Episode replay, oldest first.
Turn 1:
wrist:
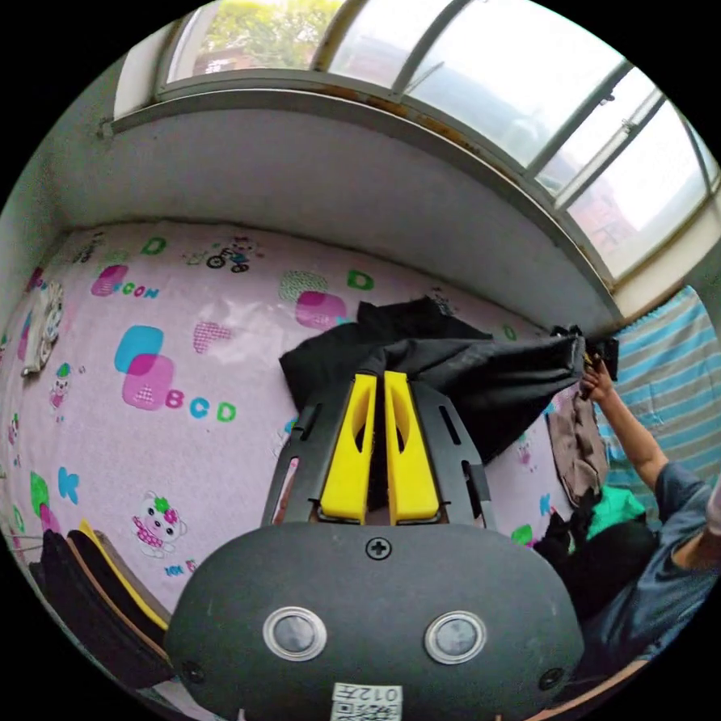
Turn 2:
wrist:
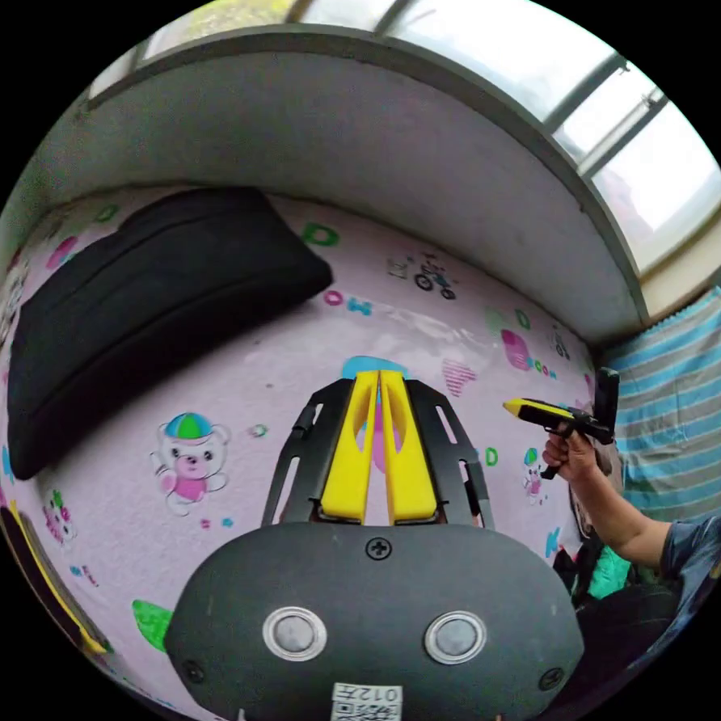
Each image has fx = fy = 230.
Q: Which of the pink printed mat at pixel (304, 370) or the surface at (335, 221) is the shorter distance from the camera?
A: the pink printed mat at pixel (304, 370)
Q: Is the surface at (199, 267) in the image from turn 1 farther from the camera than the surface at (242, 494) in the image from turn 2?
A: yes
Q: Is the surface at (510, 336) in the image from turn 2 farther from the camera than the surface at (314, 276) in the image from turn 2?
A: yes
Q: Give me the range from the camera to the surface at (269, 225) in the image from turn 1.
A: approx. 514 mm
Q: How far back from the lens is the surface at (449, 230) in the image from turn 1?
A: approx. 520 mm
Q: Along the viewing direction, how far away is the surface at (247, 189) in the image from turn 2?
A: approx. 366 mm
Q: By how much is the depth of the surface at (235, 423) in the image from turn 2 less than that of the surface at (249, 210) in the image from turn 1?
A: 249 mm
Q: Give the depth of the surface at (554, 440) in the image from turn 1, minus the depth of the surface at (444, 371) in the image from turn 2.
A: 188 mm
